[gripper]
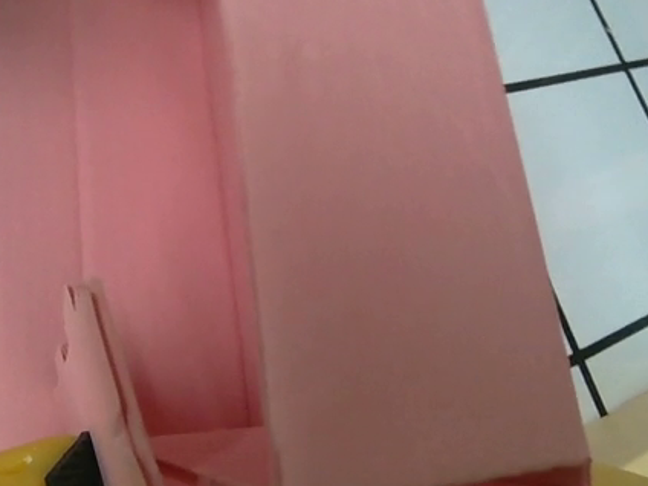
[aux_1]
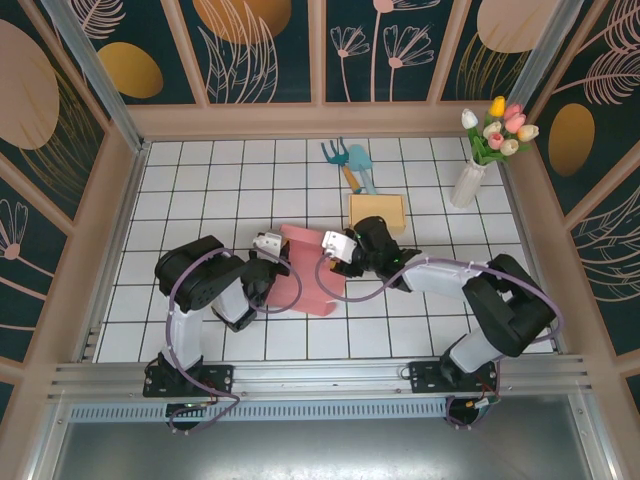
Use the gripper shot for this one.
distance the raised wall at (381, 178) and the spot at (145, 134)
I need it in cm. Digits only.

9.7

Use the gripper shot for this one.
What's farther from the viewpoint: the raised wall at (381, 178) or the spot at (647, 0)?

spot at (647, 0)

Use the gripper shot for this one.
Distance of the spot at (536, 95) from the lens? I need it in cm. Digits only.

24.7

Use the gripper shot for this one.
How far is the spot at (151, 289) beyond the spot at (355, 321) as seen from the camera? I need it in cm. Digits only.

8.3

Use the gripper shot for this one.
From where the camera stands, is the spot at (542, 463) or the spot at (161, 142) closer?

spot at (542, 463)

